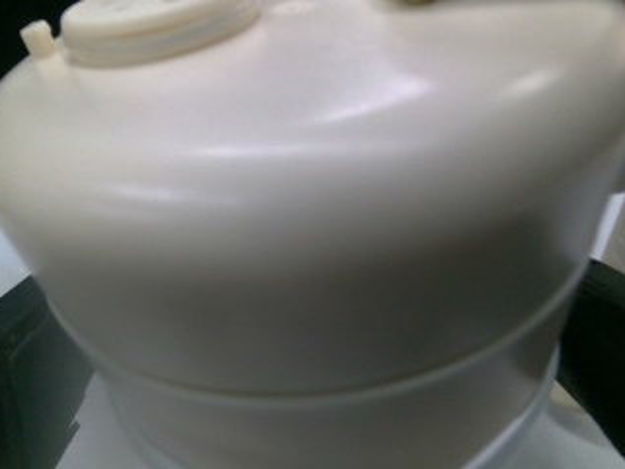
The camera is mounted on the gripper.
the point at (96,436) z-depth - 12.9 cm
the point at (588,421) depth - 12.3 cm
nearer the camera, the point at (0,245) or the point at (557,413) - the point at (557,413)
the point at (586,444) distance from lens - 11.9 cm
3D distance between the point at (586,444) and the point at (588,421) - 0.7 cm
